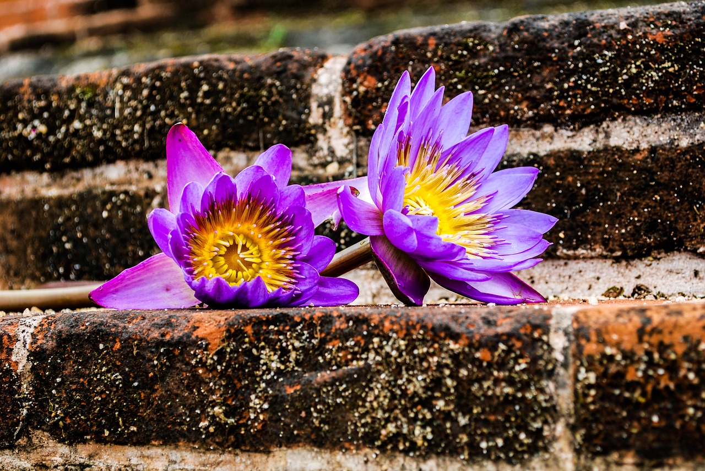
(1) Tell me how wide the waterlily flower located at (x=233, y=237) is. Measure in centimetres. Leave out the unit.
Solution: 11.3
(2) What distance is the yellow flower center located at (x=446, y=199) from the camera at? Measure in centimetres. Leave out the unit.
Solution: 35.5
(3) Confirm or deny: the flower stem located at (x=349, y=259) is wider than 2 cm.
Solution: nope
(4) whats closer to the camera the flower stem located at (x=349, y=259) or the weathered brick located at (x=303, y=377)
Solution: weathered brick
(5) how long is the flower petal located at (x=493, y=289)
Measure in centimetres. Leave out the unit.
Solution: 5.1
(6) How long is the yellow flower center located at (x=446, y=199) in actual size? Measure in centimetres. Leave out the unit.
Solution: 6.5
